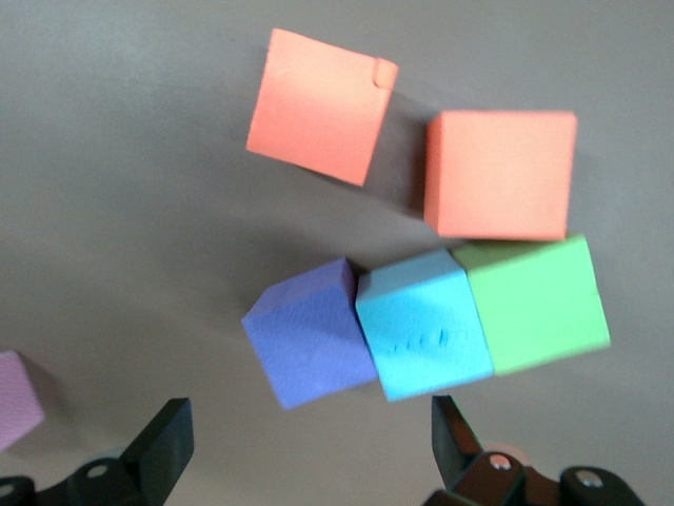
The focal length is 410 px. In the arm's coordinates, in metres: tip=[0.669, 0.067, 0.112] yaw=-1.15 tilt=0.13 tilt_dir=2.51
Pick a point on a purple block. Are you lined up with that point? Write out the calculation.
Purple block: at (302, 329)
Where the gripper would land: (330, 345)
Error right in the image ~ -0.016 m
Error up in the image ~ 0.009 m
Image right, in the arm's axes = (cos(yaw), sin(yaw)) = (cos(-1.15), sin(-1.15)) = (0.408, -0.913)
Image up, in the arm's axes = (-sin(yaw), cos(yaw)) = (0.913, 0.408)
Move = error right * image right + error up * image up = -0.016 * (0.408, -0.913) + 0.009 * (0.913, 0.408) = (0.002, 0.018) m
Target = tip + move = (0.669, 0.067) + (0.002, 0.018) = (0.671, 0.085) m
Length of the move = sqrt(0.002**2 + 0.018**2) = 0.018 m
Lined up (within 0.02 m)? 0.018 < 0.02, so yes
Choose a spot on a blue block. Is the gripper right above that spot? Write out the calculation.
Blue block: at (415, 305)
Where the gripper would land: (330, 345)
Error right in the image ~ 0.044 m
Error up in the image ~ 0.025 m
Image right, in the arm's axes = (cos(yaw), sin(yaw)) = (cos(-1.15), sin(-1.15)) = (0.408, -0.913)
Image up, in the arm's axes = (-sin(yaw), cos(yaw)) = (0.913, 0.408)
Move = error right * image right + error up * image up = 0.044 * (0.408, -0.913) + 0.025 * (0.913, 0.408) = (0.041, -0.030) m
Target = tip + move = (0.669, 0.067) + (0.041, -0.030) = (0.710, 0.037) m
Length of the move = sqrt(0.041**2 + (-0.030)**2) = 0.051 m
Lined up (within 0.02 m)? 0.051 >= 0.02, so no
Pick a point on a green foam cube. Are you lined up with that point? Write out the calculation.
Green foam cube: at (534, 289)
Where the gripper would land: (330, 345)
Error right in the image ~ 0.102 m
Error up in the image ~ 0.034 m
Image right, in the arm's axes = (cos(yaw), sin(yaw)) = (cos(-1.15), sin(-1.15)) = (0.408, -0.913)
Image up, in the arm's axes = (-sin(yaw), cos(yaw)) = (0.913, 0.408)
Move = error right * image right + error up * image up = 0.102 * (0.408, -0.913) + 0.034 * (0.913, 0.408) = (0.073, -0.079) m
Target = tip + move = (0.669, 0.067) + (0.073, -0.079) = (0.742, -0.012) m
Length of the move = sqrt(0.073**2 + (-0.079)**2) = 0.108 m
Lined up (within 0.02 m)? 0.108 >= 0.02, so no
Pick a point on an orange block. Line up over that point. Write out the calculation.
Orange block: at (323, 97)
Where the gripper would land: (330, 345)
Error right in the image ~ -0.001 m
Error up in the image ~ 0.128 m
Image right, in the arm's axes = (cos(yaw), sin(yaw)) = (cos(-1.15), sin(-1.15)) = (0.408, -0.913)
Image up, in the arm's axes = (-sin(yaw), cos(yaw)) = (0.913, 0.408)
Move = error right * image right + error up * image up = -0.001 * (0.408, -0.913) + 0.128 * (0.913, 0.408) = (0.116, 0.053) m
Target = tip + move = (0.669, 0.067) + (0.116, 0.053) = (0.785, 0.120) m
Length of the move = sqrt(0.116**2 + 0.053**2) = 0.128 m
Lined up before moving (within 0.02 m)? 0.128 >= 0.02, so no
